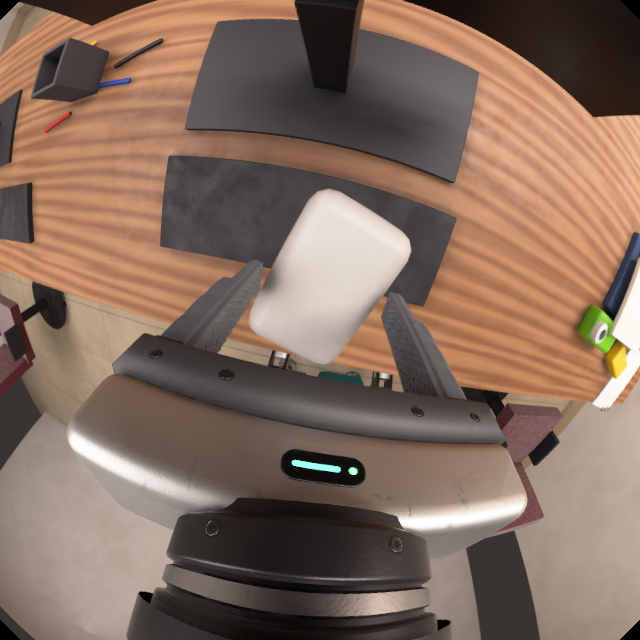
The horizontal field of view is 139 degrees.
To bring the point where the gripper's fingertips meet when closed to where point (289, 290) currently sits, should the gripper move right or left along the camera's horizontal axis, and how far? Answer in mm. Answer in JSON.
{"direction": "left", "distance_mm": 27}

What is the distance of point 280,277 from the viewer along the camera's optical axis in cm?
19.7

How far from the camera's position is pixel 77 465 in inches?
79.76

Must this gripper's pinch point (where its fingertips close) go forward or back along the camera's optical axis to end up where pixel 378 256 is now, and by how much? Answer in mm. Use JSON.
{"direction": "back", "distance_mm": 23}

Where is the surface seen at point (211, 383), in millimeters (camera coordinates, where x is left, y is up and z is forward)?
(30, -17, 67)

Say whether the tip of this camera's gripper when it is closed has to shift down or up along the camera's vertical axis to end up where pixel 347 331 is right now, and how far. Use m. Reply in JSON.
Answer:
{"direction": "down", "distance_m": 0.033}

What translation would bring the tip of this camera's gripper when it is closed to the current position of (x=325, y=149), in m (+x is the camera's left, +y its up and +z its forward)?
(-0.005, 0.244, 0.149)

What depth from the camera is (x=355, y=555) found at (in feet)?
0.097

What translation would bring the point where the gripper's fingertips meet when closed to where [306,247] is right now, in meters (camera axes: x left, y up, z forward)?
(0.013, 0.028, -0.023)

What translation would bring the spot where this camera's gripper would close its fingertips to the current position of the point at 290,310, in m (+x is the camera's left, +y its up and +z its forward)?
(0.027, -0.016, 0.001)

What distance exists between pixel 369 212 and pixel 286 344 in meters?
0.127

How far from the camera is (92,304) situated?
1370 mm

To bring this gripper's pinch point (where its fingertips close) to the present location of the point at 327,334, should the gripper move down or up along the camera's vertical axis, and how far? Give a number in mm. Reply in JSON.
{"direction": "down", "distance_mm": 35}

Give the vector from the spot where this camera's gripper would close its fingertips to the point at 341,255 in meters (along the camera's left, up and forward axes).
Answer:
(-0.012, 0.023, -0.022)

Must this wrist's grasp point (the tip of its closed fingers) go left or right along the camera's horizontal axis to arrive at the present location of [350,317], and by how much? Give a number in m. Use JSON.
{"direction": "right", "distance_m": 0.021}

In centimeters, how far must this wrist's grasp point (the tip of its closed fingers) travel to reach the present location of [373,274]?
4.1

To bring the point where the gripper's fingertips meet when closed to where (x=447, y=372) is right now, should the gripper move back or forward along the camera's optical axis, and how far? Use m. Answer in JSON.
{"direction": "back", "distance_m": 0.089}

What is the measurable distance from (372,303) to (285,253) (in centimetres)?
7.8

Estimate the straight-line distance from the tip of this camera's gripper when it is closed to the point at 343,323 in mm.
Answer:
31

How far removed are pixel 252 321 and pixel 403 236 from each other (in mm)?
140
